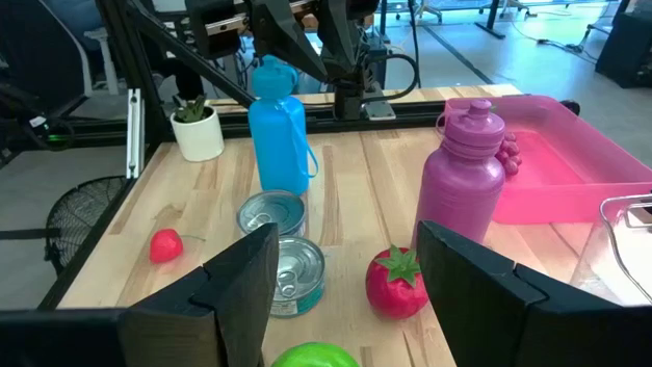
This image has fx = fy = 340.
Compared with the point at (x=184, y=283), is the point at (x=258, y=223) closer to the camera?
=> Nope.
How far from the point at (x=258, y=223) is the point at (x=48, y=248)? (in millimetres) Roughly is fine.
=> 1085 mm.
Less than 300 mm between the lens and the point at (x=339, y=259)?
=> Nope.
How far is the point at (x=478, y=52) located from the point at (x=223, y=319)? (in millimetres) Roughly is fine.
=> 4240 mm.
